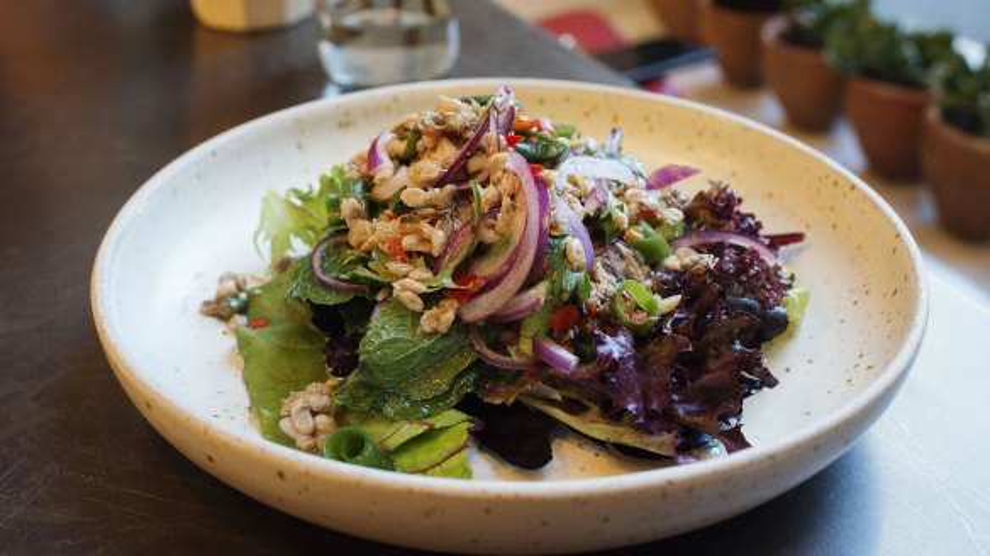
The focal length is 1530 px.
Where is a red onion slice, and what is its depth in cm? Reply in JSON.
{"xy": [522, 255], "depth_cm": 48.3}
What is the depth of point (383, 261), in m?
0.498
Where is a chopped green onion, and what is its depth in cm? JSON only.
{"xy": [356, 450], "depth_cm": 46.3}
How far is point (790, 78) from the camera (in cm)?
117.0
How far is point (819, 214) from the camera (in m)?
0.567
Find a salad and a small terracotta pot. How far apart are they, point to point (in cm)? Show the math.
Salad: pixel (507, 300), depth ≈ 48.1 cm
Small terracotta pot: pixel (800, 78), depth ≈ 115.9 cm
Offset in the image plane ≈ 27.8 cm
Depth offset = 115.9 - 48.1 = 67.8 cm
Total distance = √(offset in the image plane² + depth offset²) = √(27.8² + 67.8²) = 73.3 cm
